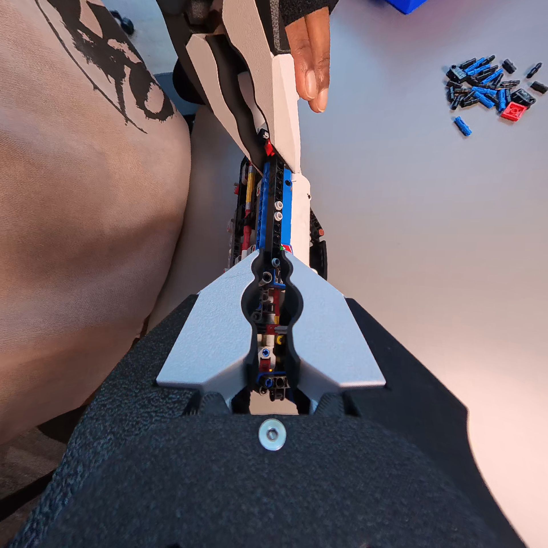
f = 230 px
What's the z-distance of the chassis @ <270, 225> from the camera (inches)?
The depth is 5.9 inches.

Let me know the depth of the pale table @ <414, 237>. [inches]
Somewhere near 9.5 inches.

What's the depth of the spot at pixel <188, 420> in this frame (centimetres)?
Around 5.2 centimetres.

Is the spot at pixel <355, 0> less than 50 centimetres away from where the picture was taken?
Yes.

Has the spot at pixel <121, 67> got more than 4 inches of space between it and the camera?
Yes.

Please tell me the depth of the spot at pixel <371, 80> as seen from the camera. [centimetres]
The spot at pixel <371, 80> sits about 28.4 centimetres away.

